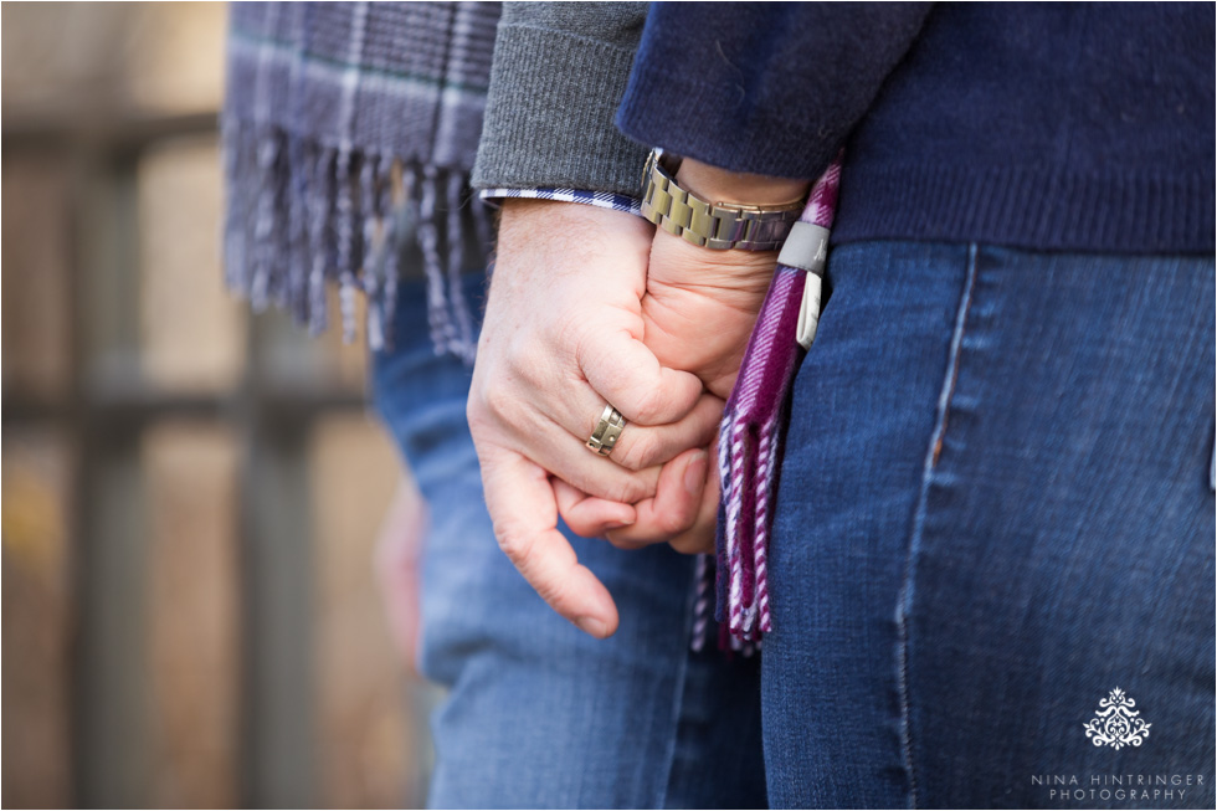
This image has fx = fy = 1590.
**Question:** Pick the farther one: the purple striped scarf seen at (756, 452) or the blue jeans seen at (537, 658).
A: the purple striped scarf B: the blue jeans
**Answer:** B: the blue jeans

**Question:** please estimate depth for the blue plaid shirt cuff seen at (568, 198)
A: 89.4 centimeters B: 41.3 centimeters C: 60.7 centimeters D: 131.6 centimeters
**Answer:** C: 60.7 centimeters

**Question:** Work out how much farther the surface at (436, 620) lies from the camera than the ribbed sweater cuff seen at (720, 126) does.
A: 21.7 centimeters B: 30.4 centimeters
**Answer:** A: 21.7 centimeters

